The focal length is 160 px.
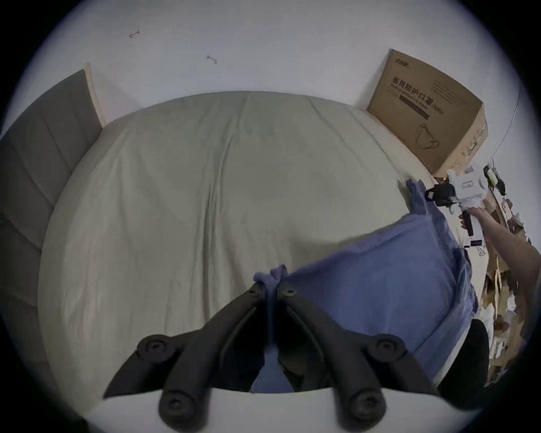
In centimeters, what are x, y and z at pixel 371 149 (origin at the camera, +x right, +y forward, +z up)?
(32.7, 42.5, 22.0)

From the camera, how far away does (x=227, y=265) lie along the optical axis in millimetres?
191

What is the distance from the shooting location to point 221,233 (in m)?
0.213

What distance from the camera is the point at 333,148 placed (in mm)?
373

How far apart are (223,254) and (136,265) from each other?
131mm

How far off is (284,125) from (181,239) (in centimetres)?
39.0

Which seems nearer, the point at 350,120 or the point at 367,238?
the point at 367,238

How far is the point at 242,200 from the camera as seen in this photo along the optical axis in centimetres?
24.7

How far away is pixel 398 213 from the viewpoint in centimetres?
28.9

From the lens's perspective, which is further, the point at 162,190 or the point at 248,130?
the point at 248,130

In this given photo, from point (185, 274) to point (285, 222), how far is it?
0.509ft

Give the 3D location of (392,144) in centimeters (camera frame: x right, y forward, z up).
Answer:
(52.6, 51.5, 31.5)

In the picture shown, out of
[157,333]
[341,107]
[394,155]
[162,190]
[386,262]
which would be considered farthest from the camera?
[341,107]

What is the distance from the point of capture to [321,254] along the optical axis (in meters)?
0.216

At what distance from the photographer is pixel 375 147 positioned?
44.3 centimetres

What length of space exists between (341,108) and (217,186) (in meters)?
0.767

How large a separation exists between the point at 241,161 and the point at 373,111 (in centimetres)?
101.3

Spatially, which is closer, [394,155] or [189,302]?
[189,302]

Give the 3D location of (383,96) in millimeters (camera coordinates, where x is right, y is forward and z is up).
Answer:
(679, 622, 729)

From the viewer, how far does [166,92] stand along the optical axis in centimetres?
47.9

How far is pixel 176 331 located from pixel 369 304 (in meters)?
0.245

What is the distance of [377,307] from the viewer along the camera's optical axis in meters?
0.165

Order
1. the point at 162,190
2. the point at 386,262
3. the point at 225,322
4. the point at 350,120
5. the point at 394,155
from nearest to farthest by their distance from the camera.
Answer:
the point at 225,322, the point at 386,262, the point at 162,190, the point at 394,155, the point at 350,120
